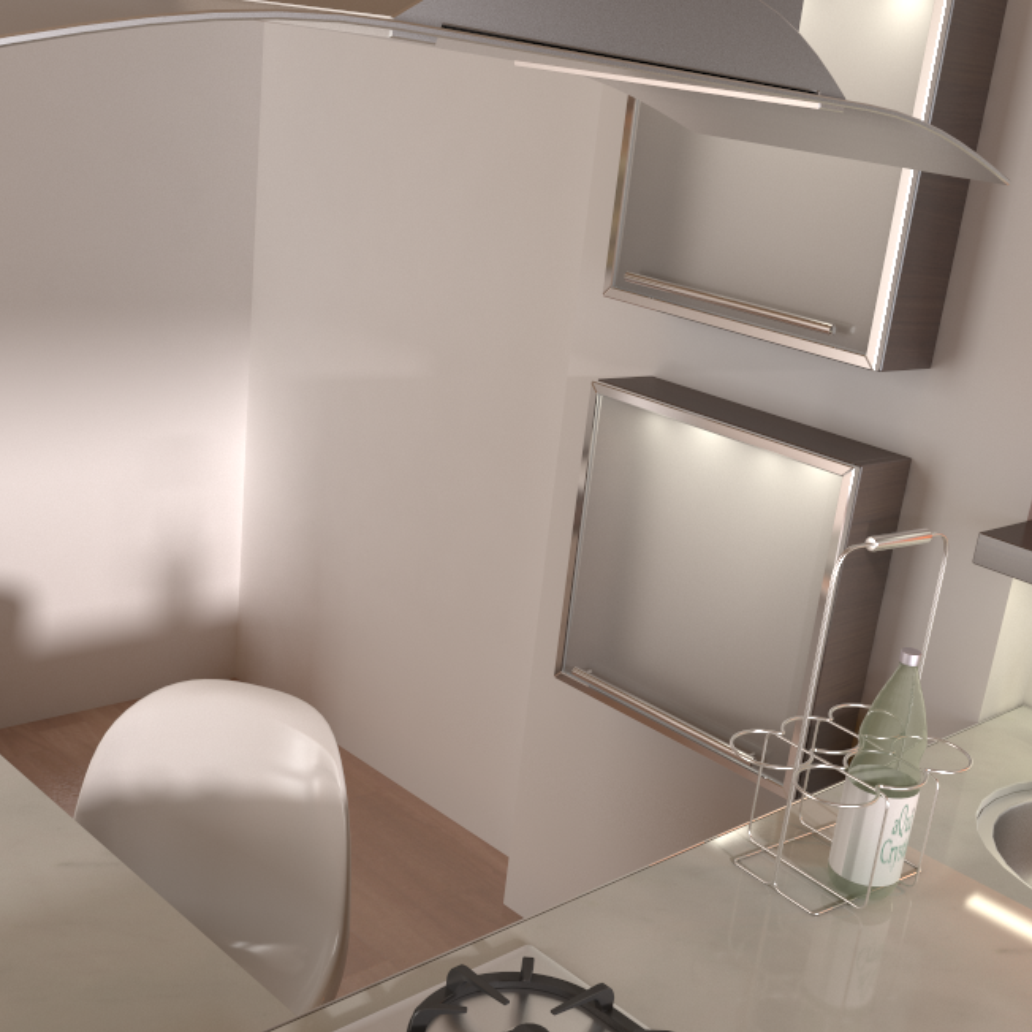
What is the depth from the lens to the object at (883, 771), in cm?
171.5
